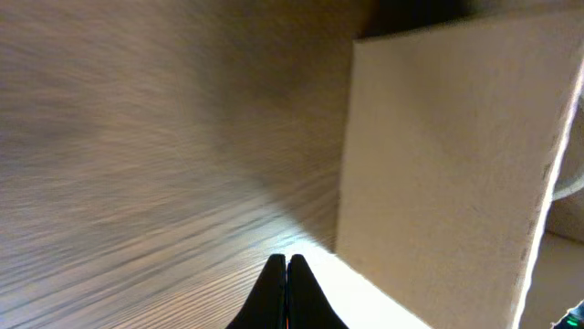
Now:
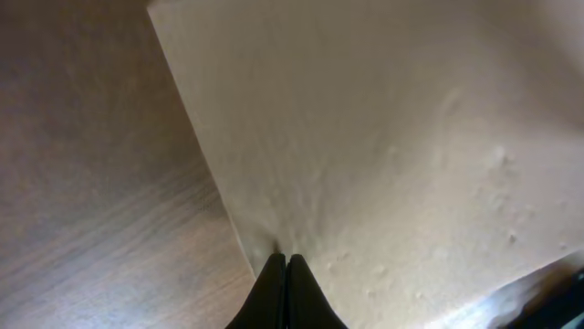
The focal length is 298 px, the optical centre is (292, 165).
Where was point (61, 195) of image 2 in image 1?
[275, 153]
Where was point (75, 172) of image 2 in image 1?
[295, 131]
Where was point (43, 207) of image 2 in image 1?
[254, 163]
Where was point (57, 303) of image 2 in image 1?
[219, 285]
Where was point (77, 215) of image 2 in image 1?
[278, 180]
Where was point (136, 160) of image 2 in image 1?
[344, 134]
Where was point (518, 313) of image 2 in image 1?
out of view
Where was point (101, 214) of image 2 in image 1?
[298, 184]
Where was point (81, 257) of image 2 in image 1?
[263, 230]
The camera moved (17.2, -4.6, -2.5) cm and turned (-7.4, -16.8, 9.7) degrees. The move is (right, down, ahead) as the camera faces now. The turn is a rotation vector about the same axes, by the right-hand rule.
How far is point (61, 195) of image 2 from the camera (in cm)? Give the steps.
Same point in image 1: (275, 153)
Lens distortion: small
Corrected for the turn = (275, 153) rotated by (7.4, 16.8, -9.7) degrees = (359, 109)
Disparity in x = 359 − 61 = 298 px
Pixels from centre = 359 − 292 = 67 px
Depth = (focal length × move right − pixels from centre × move ahead) / disparity = (298 × 17.2 − 67 × (-2.5)) / 298 = (5125.6 − (-167.5)) / 298 = 5293.1 / 298 = 17.8 cm
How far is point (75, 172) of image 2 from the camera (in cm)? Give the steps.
Same point in image 1: (295, 131)
Lens distortion: small
Corrected for the turn = (295, 131) rotated by (7.4, 16.8, -9.7) degrees = (376, 81)
Disparity in x = 376 − 75 = 301 px
Pixels from centre = 376 − 292 = 84 px
Depth = (focal length × move right − pixels from centre × move ahead) / disparity = (298 × 17.2 − 84 × (-2.5)) / 301 = (5125.6 − (-210)) / 301 = 5335.6 / 301 = 17.7 cm
